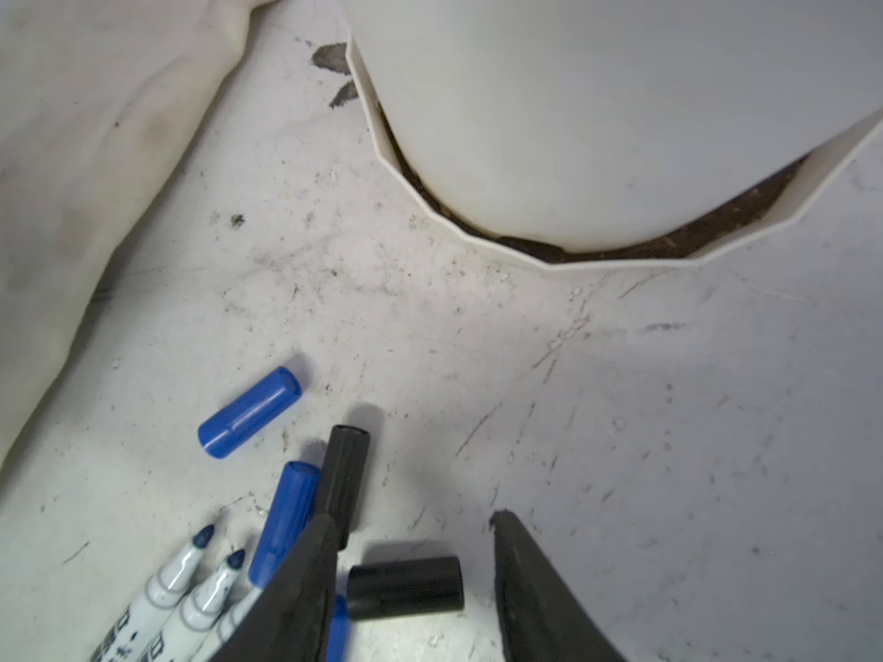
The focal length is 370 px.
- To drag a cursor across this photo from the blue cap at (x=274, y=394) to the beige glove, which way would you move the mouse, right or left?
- left
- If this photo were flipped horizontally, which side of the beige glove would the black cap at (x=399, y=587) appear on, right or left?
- left
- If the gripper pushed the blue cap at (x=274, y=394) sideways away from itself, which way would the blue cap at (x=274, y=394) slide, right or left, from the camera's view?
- left
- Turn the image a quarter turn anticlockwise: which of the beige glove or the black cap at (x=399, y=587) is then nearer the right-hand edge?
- the black cap
